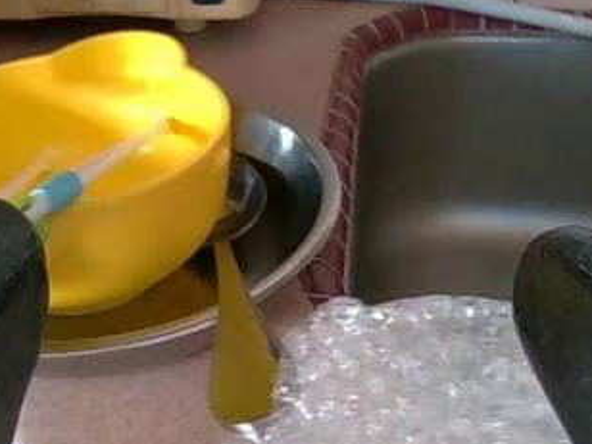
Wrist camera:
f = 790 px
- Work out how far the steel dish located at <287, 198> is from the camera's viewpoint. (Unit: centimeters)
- About 27.9 cm.
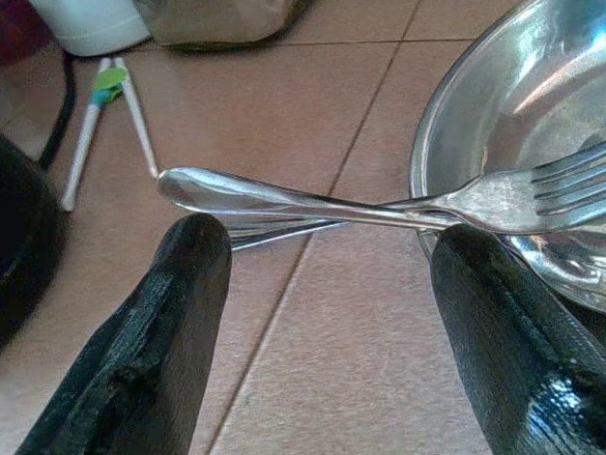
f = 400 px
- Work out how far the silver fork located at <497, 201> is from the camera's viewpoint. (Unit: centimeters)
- About 13.0 cm.
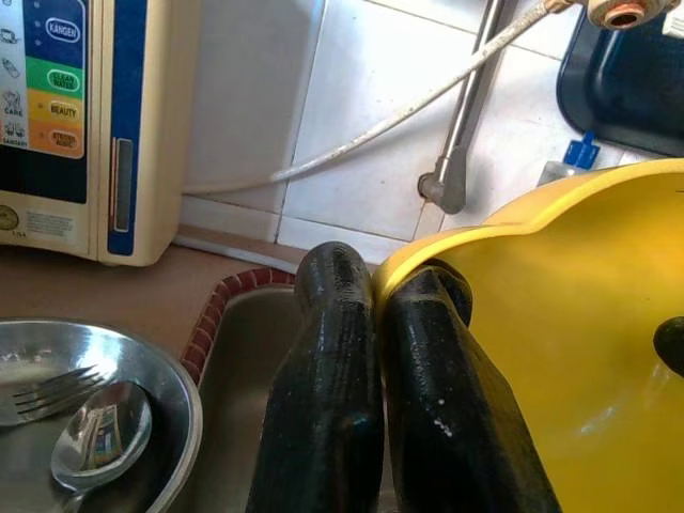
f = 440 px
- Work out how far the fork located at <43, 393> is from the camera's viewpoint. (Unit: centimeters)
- About 21.0 cm.
